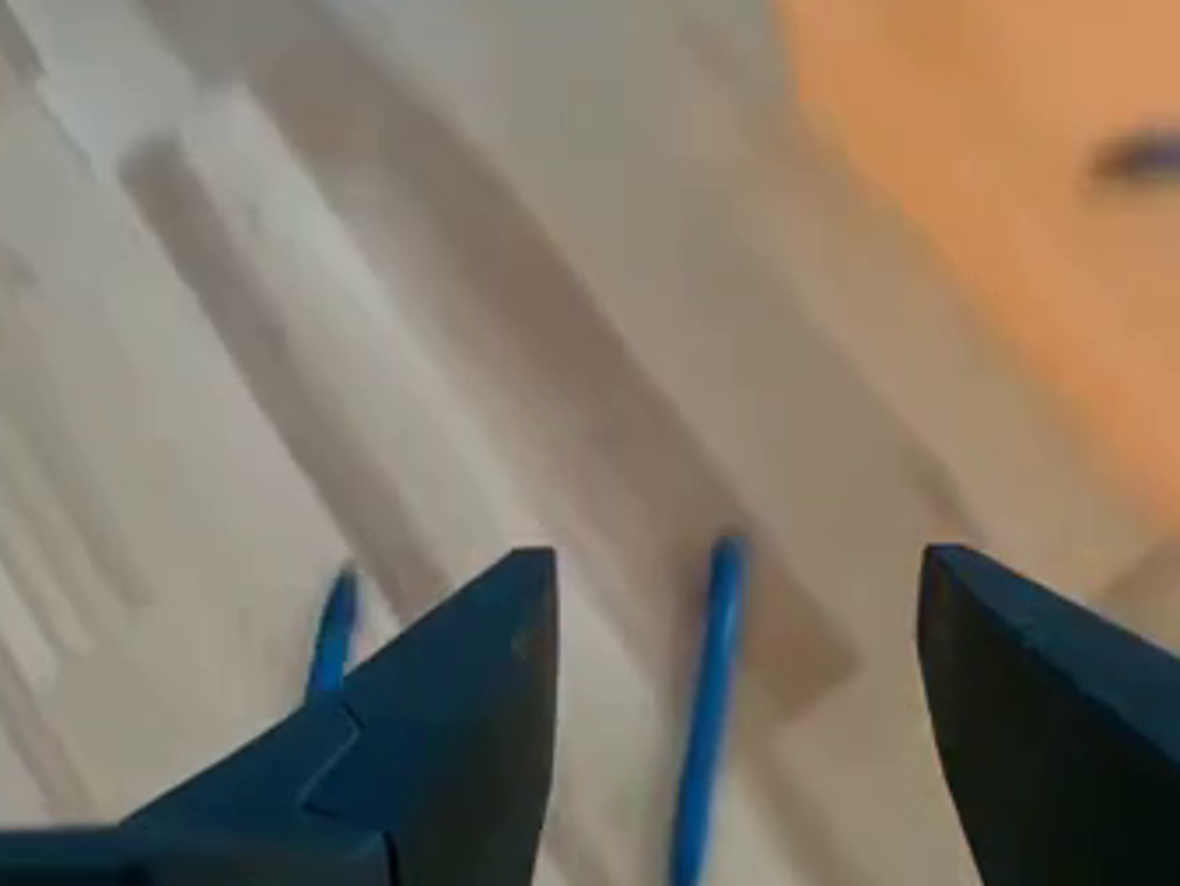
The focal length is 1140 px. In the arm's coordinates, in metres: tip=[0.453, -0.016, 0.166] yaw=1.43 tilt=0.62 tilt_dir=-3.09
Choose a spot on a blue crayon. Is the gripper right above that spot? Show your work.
Blue crayon: at (730, 565)
Going straight down, the gripper lands at: (784, 652)
Offset right in the picture ≈ -0.013 m
Offset up in the picture ≈ 0.021 m
Picture right, in the arm's axes = (cos(yaw), sin(yaw)) = (cos(1.43), sin(1.43)) = (0.140, 0.990)
Picture up, in the arm's axes = (-sin(yaw), cos(yaw)) = (-0.990, 0.140)
Move = offset right × picture right + offset up × picture up = -0.013 × (0.140, 0.990) + 0.021 × (-0.990, 0.140) = (-0.023, -0.010) m
Target = tip + move = (0.453, -0.016) + (-0.023, -0.010) = (0.430, -0.026) m
Length of the move = √((-0.023)² + (-0.010)²) = 0.025 m
Lined up (within 0.02 m)? 0.025 ≥ 0.02, so no
